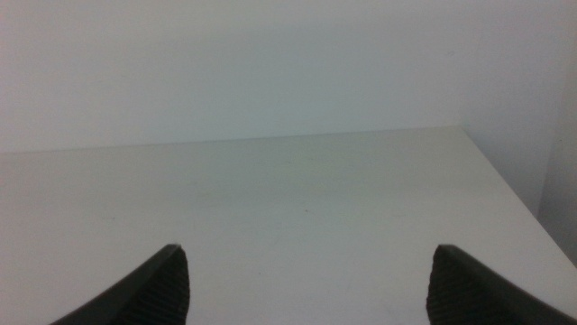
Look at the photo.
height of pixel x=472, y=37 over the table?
13.9 cm.
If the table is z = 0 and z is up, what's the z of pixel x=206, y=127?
2.7 cm.
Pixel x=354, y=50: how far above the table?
13.3 cm.
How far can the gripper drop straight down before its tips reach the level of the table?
16.9 cm.
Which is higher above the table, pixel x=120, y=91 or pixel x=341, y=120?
Pixel x=120, y=91.
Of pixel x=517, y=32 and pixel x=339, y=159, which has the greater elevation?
Pixel x=517, y=32.
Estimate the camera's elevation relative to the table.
25.0 cm.
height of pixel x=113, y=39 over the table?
17.5 cm.
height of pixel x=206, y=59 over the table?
13.6 cm.
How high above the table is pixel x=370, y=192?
0.0 cm.
